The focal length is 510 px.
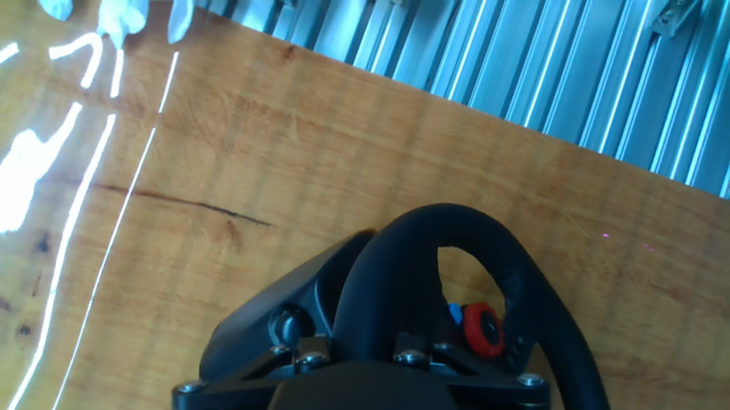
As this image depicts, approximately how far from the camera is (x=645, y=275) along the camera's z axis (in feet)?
1.666

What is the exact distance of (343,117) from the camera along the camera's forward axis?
0.481 metres

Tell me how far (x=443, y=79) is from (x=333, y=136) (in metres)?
0.120

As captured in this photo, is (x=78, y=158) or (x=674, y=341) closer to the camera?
(x=78, y=158)

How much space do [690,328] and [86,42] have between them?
2.064 feet

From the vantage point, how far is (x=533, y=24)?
0.508m

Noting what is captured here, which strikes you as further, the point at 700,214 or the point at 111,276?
the point at 700,214

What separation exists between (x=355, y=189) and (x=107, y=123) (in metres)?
0.226

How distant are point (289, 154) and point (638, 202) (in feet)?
1.127

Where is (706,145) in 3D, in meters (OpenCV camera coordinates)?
(0.342, -0.056, 0.523)

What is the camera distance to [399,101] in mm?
487

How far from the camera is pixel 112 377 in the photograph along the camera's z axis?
1.481 feet

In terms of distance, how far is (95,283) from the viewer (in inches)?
17.79

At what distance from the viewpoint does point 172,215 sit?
1.513 feet

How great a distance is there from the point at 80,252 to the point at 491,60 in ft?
1.362

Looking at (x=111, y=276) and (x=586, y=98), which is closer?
(x=111, y=276)

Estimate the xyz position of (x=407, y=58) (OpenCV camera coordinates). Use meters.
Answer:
(0.037, -0.136, 0.492)

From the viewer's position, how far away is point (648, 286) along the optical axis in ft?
1.666

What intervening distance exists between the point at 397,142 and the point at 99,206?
0.272m

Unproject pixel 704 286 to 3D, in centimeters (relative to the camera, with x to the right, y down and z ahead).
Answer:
(33.4, 8.6, 51.5)

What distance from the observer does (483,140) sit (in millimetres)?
495
